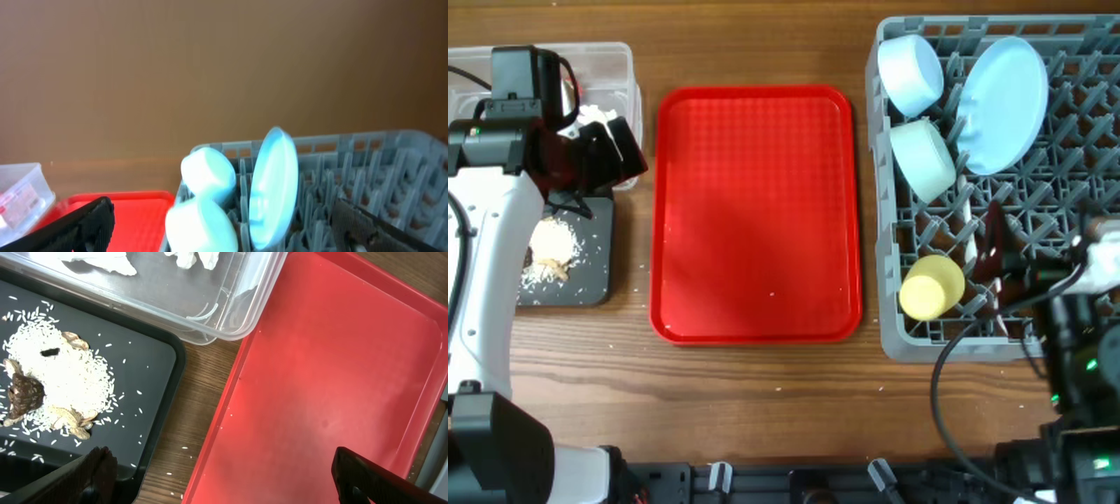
Q1. how far forward along the gripper's axis is the bowls near (206,171) relative to the finger tips
(A) 113.8 cm
(B) 55.0 cm
(C) 26.6 cm
A1. (C) 26.6 cm

Q2. How far sideways must you move the gripper to be aligned with the bowls near (206,171)?
(A) 2.9 cm left
(B) 2.9 cm right
A2. (A) 2.9 cm left

